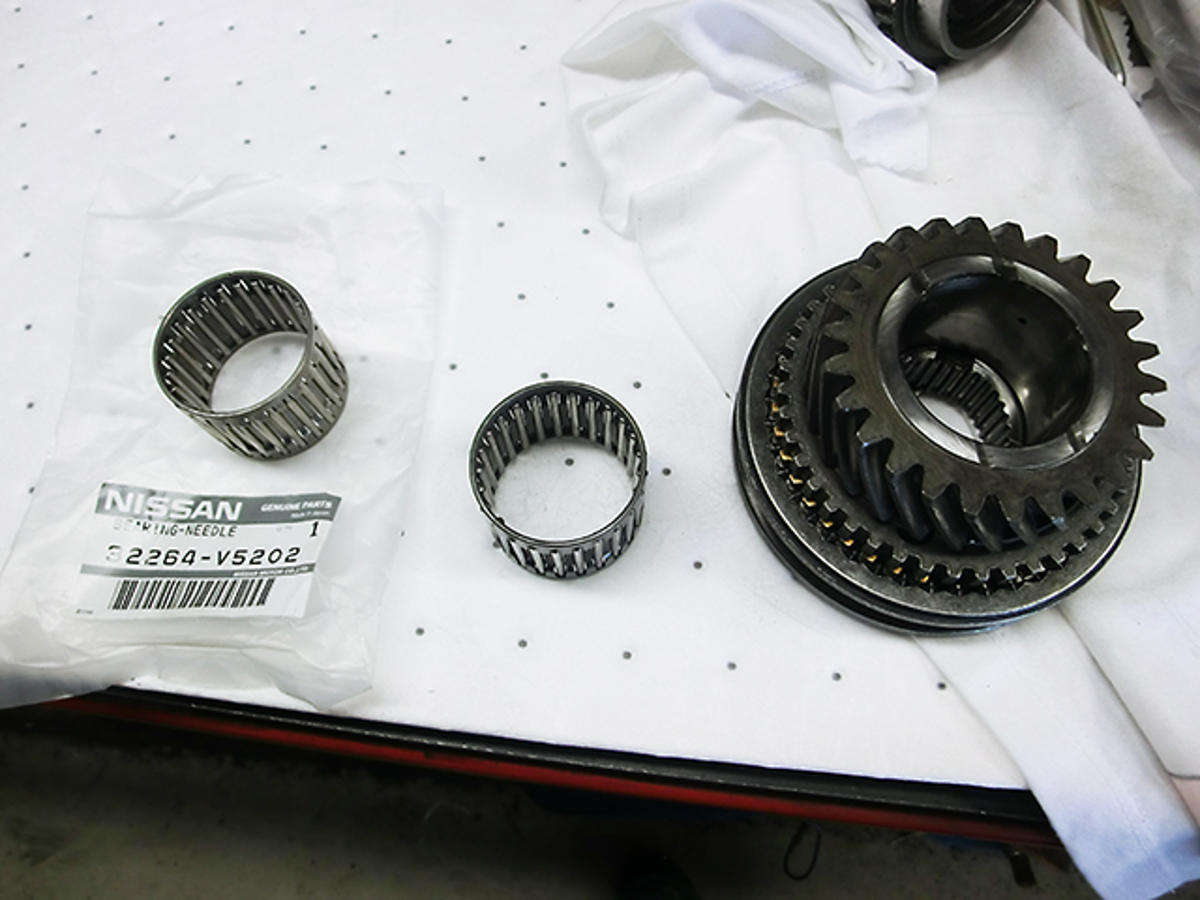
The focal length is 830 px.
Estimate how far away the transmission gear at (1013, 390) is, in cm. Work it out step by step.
Edges: (732, 424), (1164, 424)
Actual span: about 10.6 cm
Span in pixels = 1164 - 732 = 432 px
Depth = focal length * actual span / span in pixels = 830 * 10.6 / 432 = 20.4 cm
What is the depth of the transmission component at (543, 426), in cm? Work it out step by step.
Edges: (558, 380), (558, 579)
Actual span: about 5.0 cm
Span in pixels = 579 - 380 = 199 px
Depth = focal length * actual span / span in pixels = 830 * 5.0 / 199 = 20.9 cm
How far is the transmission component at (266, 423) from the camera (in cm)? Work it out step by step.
Edges: (197, 283), (301, 453)
Actual span: about 5.5 cm
Span in pixels = sqrt((301 - 197)^2 + (453 - 283)^2) = 199 px
Depth = focal length * actual span / span in pixels = 830 * 5.5 / 199 = 22.9 cm
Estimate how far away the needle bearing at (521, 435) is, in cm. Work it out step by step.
Edges: (558, 380), (558, 579)
Actual span: about 5.0 cm
Span in pixels = 579 - 380 = 199 px
Depth = focal length * actual span / span in pixels = 830 * 5.0 / 199 = 20.9 cm
